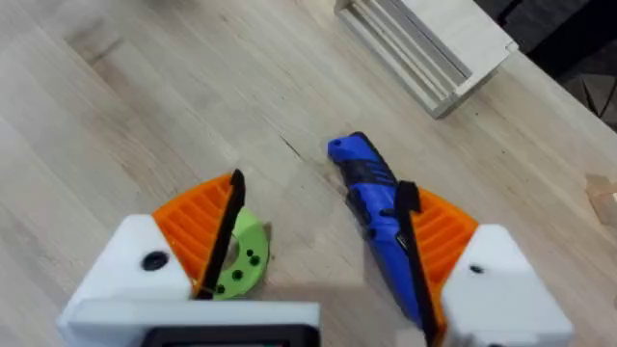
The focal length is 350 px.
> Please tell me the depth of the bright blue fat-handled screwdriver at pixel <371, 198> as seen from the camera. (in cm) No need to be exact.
Close to 34 cm.
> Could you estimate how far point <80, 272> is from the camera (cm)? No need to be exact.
Somewhere near 31 cm.
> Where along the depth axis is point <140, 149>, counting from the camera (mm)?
I'd estimate 351 mm.
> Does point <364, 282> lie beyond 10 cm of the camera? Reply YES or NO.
YES
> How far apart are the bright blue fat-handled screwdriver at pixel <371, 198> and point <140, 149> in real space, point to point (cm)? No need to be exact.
Best guess: 23 cm.
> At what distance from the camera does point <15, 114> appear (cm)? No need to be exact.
34 cm, roughly.
